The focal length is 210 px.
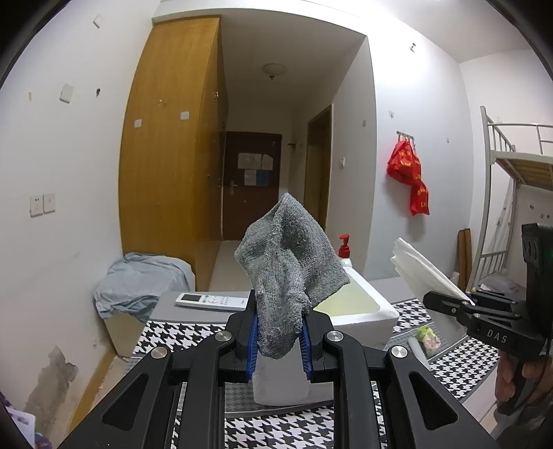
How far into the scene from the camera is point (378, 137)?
1319 millimetres

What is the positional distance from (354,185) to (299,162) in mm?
1717

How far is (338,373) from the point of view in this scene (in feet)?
0.212

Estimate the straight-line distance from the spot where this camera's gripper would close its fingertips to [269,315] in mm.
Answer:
39

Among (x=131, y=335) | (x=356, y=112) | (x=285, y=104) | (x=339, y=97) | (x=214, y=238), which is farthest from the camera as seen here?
(x=285, y=104)

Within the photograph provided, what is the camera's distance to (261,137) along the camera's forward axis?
3.605 m

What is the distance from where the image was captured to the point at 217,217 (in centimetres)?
314.1

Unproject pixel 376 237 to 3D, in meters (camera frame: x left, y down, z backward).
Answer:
(-0.756, -0.020, -1.511)

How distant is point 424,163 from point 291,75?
1960mm

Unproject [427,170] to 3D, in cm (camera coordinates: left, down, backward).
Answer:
(-131.4, -61.4, -146.6)

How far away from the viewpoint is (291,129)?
364.5cm

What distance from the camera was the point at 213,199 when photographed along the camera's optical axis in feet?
8.282

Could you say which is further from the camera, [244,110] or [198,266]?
[244,110]

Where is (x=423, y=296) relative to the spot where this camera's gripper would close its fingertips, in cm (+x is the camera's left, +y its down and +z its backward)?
(-14.9, 2.3, -4.5)

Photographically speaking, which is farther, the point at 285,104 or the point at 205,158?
the point at 285,104

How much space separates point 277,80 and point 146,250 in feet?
8.713

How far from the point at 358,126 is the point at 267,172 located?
2451 millimetres

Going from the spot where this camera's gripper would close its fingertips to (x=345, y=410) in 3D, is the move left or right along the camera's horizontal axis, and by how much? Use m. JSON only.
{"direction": "right", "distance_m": 0.019}

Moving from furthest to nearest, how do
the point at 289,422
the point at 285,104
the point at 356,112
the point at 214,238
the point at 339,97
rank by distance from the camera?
the point at 285,104 → the point at 214,238 → the point at 339,97 → the point at 356,112 → the point at 289,422

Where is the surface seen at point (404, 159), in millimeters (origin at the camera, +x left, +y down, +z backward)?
(-936, -599, -1290)

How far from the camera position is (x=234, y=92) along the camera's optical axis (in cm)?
274.7

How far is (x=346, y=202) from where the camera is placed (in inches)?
72.72

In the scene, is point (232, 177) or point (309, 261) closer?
point (309, 261)

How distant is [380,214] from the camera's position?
146.9 cm

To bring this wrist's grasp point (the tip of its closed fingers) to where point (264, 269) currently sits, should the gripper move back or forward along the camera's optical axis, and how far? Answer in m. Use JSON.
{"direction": "back", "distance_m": 0.025}

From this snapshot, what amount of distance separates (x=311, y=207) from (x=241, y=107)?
2365mm

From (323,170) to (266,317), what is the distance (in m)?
2.628
